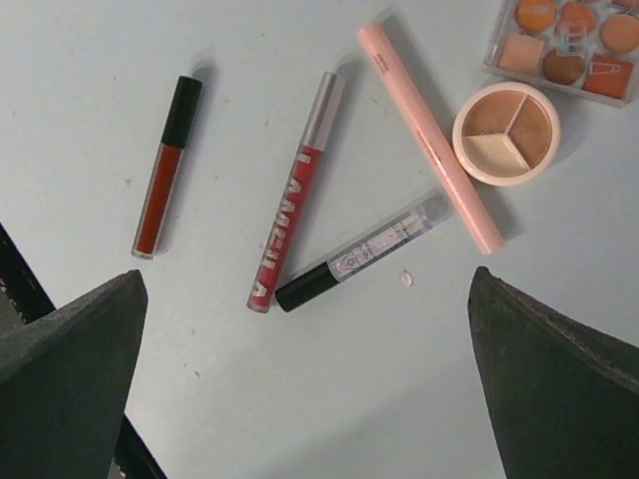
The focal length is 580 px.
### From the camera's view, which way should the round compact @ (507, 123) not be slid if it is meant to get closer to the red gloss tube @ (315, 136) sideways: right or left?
right

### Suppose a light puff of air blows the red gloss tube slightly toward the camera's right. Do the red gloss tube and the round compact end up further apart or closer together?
closer together

